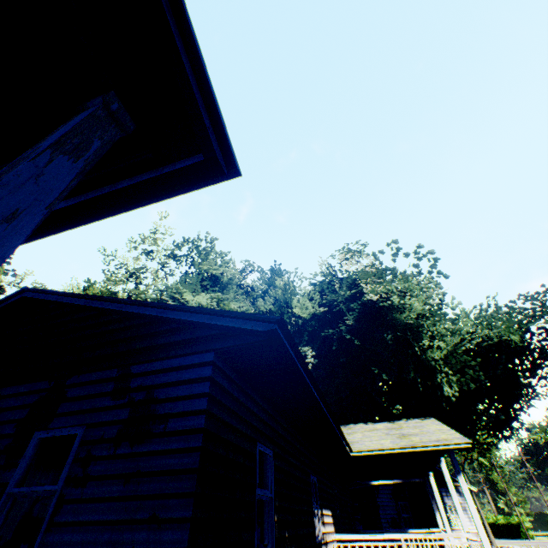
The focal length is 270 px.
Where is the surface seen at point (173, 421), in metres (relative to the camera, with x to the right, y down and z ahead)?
(-1.44, 2.12, 3.93)

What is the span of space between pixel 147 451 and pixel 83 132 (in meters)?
3.99

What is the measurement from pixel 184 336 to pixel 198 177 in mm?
3481

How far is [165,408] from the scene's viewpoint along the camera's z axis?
410cm

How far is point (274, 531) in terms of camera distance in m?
5.20

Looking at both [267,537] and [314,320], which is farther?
[314,320]

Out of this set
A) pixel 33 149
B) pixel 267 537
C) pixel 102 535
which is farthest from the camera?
pixel 267 537

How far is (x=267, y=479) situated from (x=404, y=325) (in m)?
13.9

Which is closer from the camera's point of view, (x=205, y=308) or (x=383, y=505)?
(x=205, y=308)

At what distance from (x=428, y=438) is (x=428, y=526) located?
12.1 m

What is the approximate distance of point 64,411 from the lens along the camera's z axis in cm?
464

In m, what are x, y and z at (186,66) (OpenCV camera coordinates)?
(-0.58, -1.37, 1.81)

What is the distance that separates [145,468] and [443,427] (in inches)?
544

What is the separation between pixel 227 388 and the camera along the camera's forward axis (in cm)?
466

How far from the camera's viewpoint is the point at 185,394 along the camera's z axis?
13.6ft

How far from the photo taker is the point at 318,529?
8.66 meters

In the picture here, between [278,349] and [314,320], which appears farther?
[314,320]

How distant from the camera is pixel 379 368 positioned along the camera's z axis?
17.8 m

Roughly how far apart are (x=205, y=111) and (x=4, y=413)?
258 inches

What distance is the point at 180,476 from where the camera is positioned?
3438 mm

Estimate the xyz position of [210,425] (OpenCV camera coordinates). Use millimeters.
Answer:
(-912, 2160, 3916)

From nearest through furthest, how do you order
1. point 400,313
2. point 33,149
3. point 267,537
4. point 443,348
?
1. point 33,149
2. point 267,537
3. point 443,348
4. point 400,313

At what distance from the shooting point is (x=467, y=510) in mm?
23219
